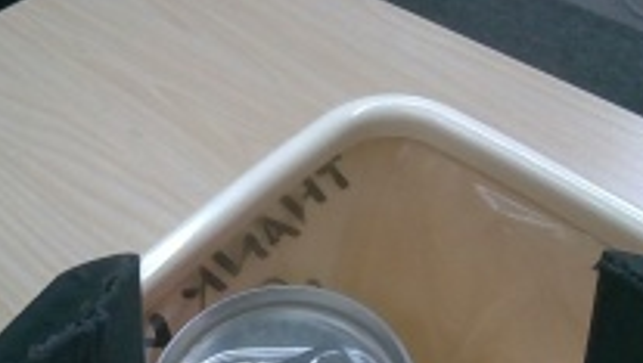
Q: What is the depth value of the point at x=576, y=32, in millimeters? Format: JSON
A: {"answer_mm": 1532}
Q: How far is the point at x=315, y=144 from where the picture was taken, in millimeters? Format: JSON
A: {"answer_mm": 187}
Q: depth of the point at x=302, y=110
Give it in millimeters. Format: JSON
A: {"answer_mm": 421}
